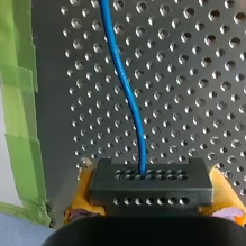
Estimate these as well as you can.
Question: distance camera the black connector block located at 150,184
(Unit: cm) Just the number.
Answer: 11.9

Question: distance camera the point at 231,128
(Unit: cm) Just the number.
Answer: 32.0

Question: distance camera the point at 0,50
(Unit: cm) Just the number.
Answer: 35.3

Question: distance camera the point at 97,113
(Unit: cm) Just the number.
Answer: 35.8

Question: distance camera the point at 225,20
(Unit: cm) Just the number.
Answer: 27.2

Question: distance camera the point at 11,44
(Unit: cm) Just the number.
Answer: 34.5

